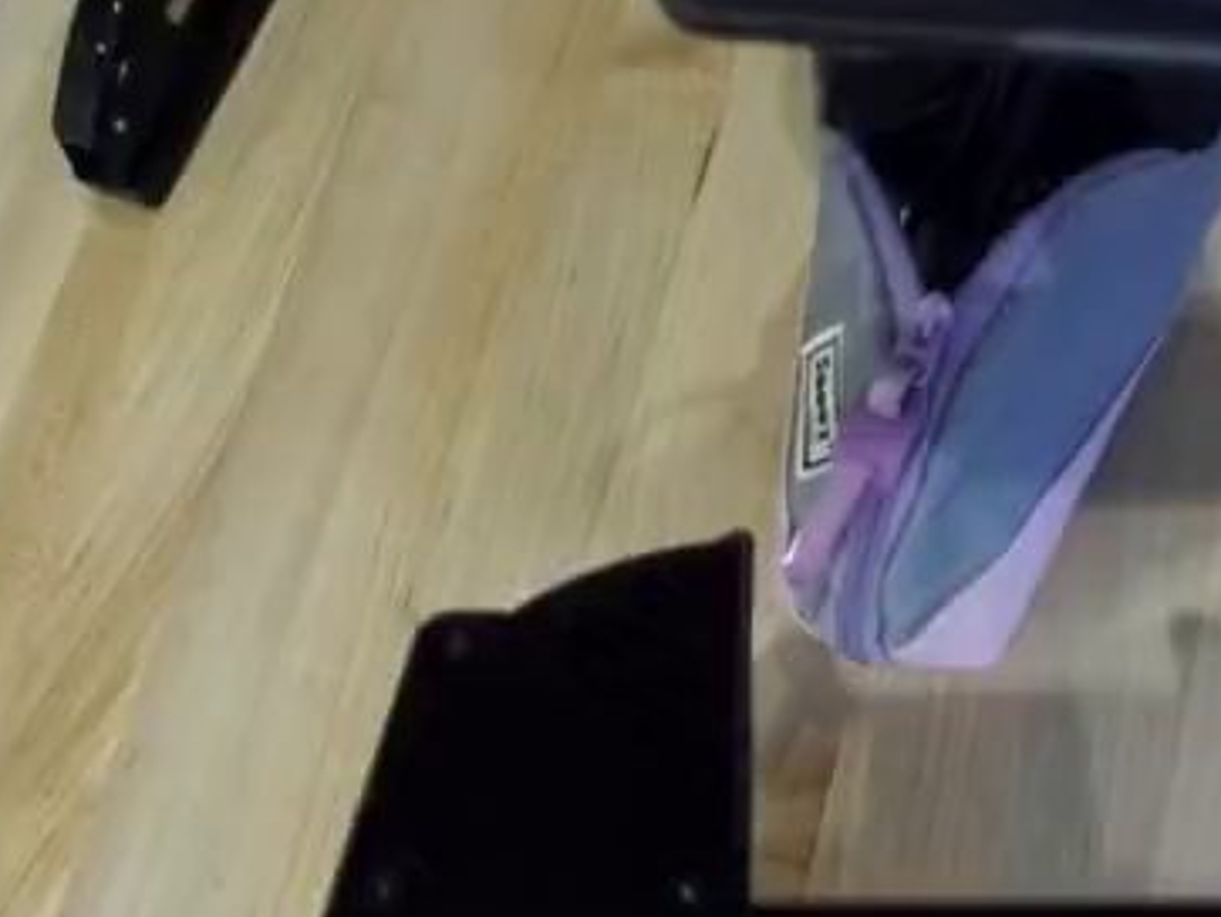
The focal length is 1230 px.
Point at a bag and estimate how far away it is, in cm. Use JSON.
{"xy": [962, 379], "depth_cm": 29.6}
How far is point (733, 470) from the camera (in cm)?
38.6
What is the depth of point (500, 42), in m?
0.445
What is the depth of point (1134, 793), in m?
0.341
